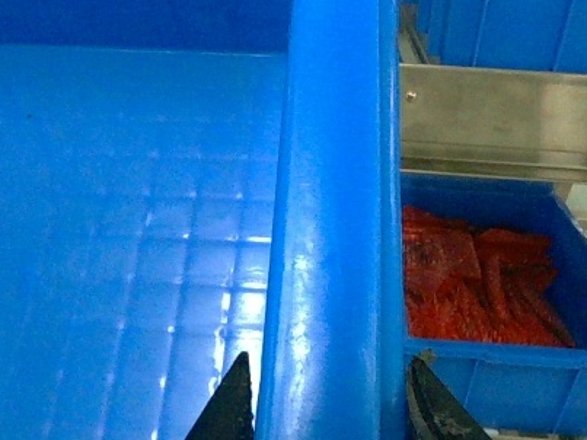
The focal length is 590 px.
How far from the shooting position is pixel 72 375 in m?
0.231

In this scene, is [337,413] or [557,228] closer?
[337,413]

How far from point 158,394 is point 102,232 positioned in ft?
0.256

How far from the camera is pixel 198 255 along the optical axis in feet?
0.844

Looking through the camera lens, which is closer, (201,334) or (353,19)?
(353,19)

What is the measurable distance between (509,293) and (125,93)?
0.956 metres

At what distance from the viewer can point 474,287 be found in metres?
1.033

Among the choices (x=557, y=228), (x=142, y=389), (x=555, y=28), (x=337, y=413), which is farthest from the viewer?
(x=557, y=228)

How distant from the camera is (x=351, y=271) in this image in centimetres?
8.4

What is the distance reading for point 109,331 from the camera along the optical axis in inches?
9.50

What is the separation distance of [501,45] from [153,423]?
0.422m

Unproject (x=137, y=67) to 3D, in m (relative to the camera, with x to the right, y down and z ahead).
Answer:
(-0.079, -0.077, 0.294)

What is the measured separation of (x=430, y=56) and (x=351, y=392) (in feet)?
1.709

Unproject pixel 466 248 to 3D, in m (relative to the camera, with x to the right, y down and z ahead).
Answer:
(0.317, 0.052, 1.082)

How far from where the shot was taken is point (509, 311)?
3.461ft

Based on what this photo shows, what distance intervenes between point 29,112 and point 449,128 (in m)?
0.370

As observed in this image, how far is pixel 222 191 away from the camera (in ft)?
0.886

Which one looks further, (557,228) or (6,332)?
(557,228)

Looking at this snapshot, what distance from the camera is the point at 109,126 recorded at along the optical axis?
0.282 metres

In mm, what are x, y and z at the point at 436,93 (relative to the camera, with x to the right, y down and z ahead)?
(125, -110, 519)

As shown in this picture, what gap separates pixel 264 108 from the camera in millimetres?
285

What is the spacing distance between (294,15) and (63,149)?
0.677 feet

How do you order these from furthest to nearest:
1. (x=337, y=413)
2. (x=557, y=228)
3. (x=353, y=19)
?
(x=557, y=228) → (x=353, y=19) → (x=337, y=413)
